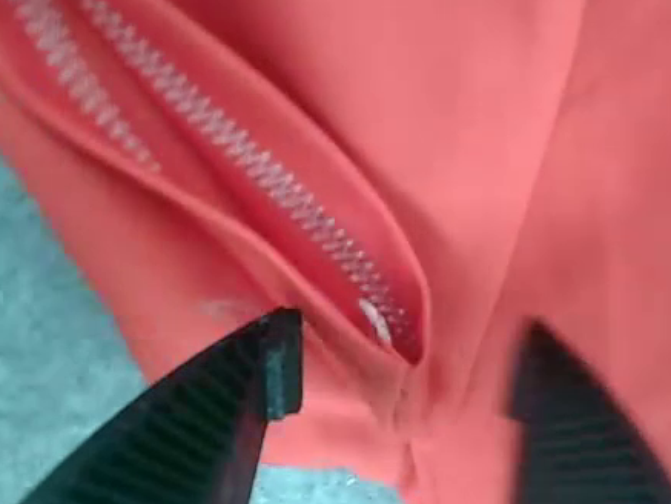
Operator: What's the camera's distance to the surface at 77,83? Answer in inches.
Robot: 4.4 in
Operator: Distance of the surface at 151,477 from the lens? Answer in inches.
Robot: 3.6 in
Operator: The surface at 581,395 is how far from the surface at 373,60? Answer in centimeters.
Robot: 6.0 cm
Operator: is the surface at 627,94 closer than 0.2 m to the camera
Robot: Yes
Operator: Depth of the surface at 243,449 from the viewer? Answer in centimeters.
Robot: 10.6 cm
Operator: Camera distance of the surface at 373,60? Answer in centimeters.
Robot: 10.7 cm
